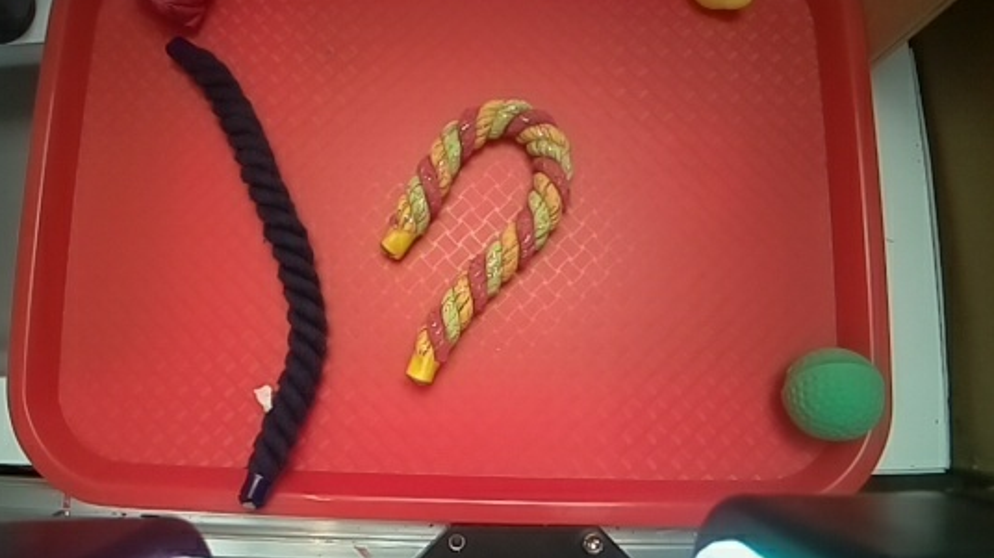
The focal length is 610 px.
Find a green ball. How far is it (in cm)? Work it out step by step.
Position in the image: (833, 393)
Edges: (783, 395), (885, 395)
Size in pixels = 885 - 783 = 102 px
Physical size: about 4.3 cm
Distance = focal length * physical size / size in pixels = 610 * 4.3 / 102 = 25.7 cm
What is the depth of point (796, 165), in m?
0.300
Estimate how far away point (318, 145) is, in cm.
30.0
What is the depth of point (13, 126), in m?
0.308
